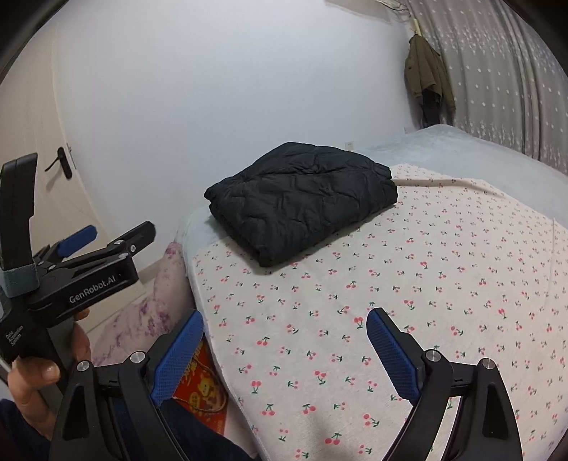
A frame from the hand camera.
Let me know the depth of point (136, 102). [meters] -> I'd estimate 0.836 m.
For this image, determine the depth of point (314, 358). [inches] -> Approximately 8.3 in.
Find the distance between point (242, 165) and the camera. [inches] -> It's about 50.4 in away.
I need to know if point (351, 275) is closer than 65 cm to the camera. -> Yes.
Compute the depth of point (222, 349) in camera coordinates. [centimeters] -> It's roughly 24.5 cm from the lens.
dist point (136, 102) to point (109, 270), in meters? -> Looks like 1.247 m.
